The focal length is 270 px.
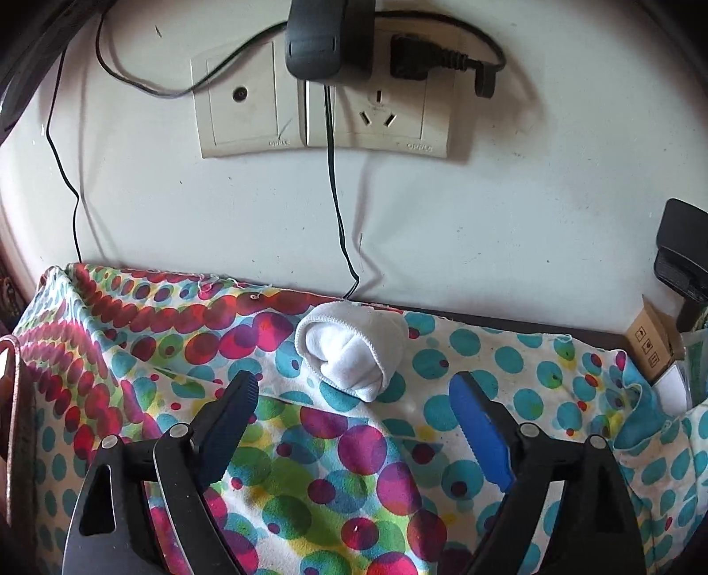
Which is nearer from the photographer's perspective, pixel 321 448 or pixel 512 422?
pixel 512 422

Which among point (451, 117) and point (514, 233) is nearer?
point (451, 117)

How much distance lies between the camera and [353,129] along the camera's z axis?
136mm

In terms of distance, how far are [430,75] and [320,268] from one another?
16.2cm

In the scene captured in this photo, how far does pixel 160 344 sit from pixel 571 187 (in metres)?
0.33

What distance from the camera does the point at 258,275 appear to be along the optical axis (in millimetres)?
237

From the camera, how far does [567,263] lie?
6.55 inches

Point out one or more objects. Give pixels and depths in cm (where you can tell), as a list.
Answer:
- dotted cloth (309, 464): 12.6 cm
- white rolled sock (351, 354): 13.4 cm
- black clamp (682, 261)
- small cardboard box (651, 345)

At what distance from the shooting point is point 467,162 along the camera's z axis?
0.465ft

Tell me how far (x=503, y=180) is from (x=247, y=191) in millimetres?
179

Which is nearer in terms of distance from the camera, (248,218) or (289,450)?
(289,450)

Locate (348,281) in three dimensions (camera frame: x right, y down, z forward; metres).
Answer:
(-0.003, -0.015, 0.222)

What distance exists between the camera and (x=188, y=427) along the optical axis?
6.8 centimetres

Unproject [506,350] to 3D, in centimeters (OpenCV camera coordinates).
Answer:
(11.6, 3.8, 18.0)

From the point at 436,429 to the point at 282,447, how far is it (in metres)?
0.09

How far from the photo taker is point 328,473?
4.84 inches

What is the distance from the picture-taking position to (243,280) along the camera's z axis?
244 millimetres

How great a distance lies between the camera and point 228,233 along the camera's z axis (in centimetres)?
21.0
